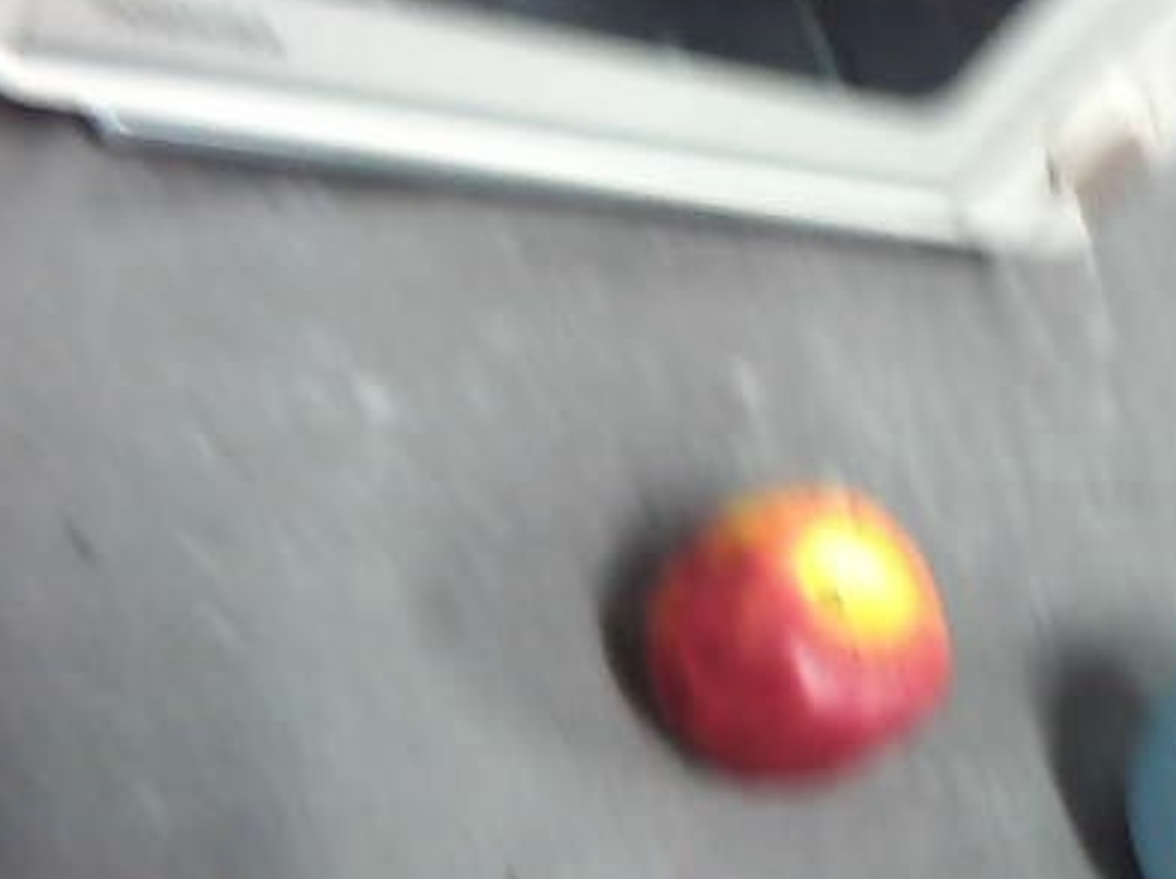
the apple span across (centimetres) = 7.8
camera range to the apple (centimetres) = 32.1
